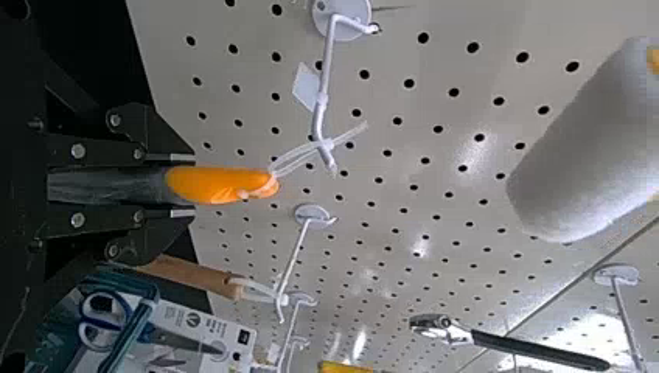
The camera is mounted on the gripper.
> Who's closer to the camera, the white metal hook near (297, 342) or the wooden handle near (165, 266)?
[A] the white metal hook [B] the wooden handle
B
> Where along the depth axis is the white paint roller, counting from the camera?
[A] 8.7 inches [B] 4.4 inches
B
